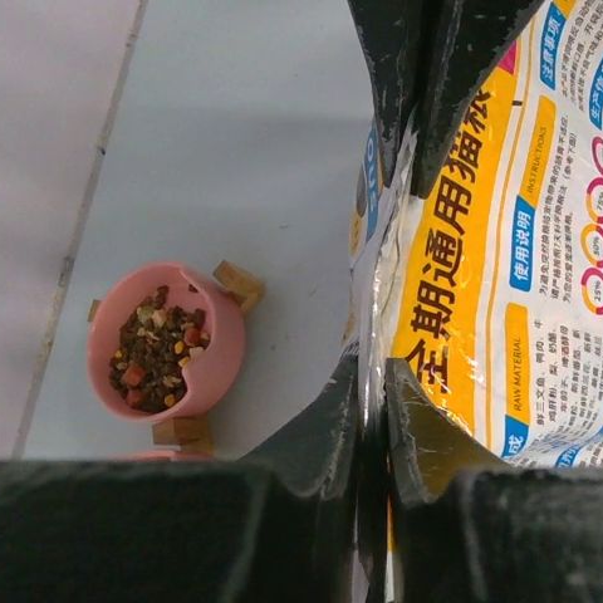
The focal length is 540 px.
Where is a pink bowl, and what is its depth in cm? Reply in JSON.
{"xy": [210, 373], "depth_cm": 40.3}
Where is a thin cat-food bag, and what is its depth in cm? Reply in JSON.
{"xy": [509, 266], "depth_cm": 18.5}
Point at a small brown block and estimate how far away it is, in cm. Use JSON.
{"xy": [246, 288], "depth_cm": 43.8}
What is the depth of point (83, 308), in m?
0.53
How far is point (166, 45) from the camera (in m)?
0.59
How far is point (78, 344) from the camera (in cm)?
52.4
